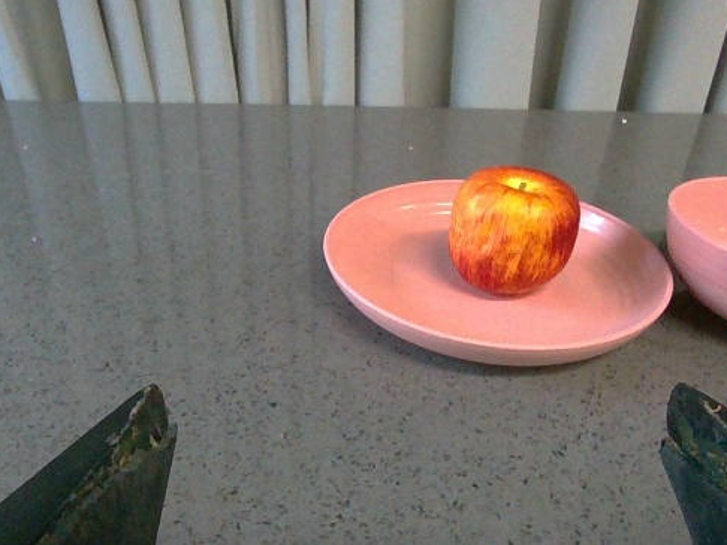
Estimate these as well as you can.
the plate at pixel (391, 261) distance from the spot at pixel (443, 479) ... 163 mm
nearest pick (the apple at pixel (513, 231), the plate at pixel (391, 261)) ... The apple
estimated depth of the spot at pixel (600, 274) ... 356 mm
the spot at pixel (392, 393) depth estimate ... 275 mm
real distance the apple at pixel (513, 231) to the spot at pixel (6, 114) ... 605 mm
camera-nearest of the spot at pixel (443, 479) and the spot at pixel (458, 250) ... The spot at pixel (443, 479)
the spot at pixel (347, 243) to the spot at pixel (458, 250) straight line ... 68 mm
